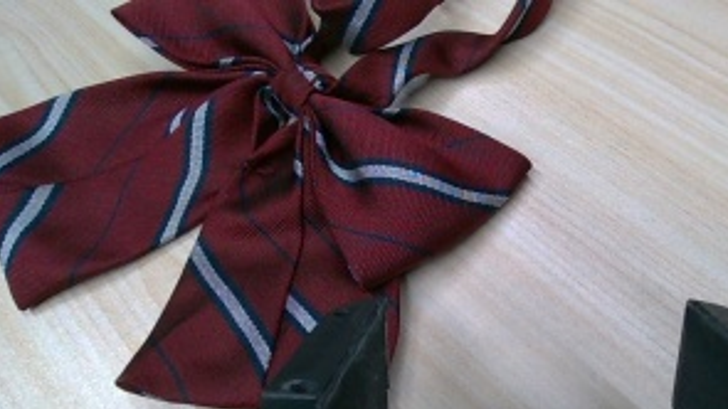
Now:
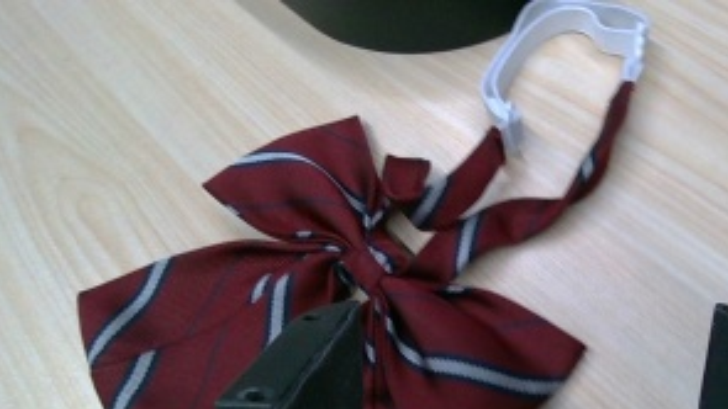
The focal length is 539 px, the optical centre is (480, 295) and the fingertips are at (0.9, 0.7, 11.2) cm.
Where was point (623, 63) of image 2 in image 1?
out of view
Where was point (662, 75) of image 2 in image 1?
out of view
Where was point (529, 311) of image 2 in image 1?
[471, 129]
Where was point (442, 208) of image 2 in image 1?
[373, 27]
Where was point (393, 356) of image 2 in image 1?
[323, 169]
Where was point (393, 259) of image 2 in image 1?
[323, 78]
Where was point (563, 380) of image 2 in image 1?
[509, 196]
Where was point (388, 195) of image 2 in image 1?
[317, 13]
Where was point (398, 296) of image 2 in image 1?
[328, 111]
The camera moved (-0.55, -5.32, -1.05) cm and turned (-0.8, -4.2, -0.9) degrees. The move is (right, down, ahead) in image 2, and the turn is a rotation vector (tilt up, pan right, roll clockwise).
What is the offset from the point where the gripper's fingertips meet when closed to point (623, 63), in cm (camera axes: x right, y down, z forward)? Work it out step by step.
Same point in image 1: out of view, so can't triangulate
Depth by eye: about 19.5 cm
Right of the camera = (x - centre x) * depth / focal length = (623 - 480) * 19.5 / 539 = 5.2 cm
Down from the camera = (y - centre y) * depth / focal length = (63 - 295) * 19.5 / 539 = -8.4 cm
From the fingertips = (right, down, depth) - fingertips = (5.2, -8.4, 19.5) - (0.9, 0.7, 11.2) = (4.3, -9.1, 8.3) cm
Would closing now pinch that exact spot? no
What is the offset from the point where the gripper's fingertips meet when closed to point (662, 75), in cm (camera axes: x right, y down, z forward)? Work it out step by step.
Same point in image 1: out of view, so can't triangulate
Depth by eye: about 19.5 cm
Right of the camera = (x - centre x) * depth / focal length = (662 - 480) * 19.5 / 539 = 6.6 cm
Down from the camera = (y - centre y) * depth / focal length = (75 - 295) * 19.5 / 539 = -8.0 cm
From the fingertips = (right, down, depth) - fingertips = (6.6, -8.0, 19.5) - (0.9, 0.7, 11.2) = (5.7, -8.7, 8.3) cm
Would closing now pinch that exact spot? no
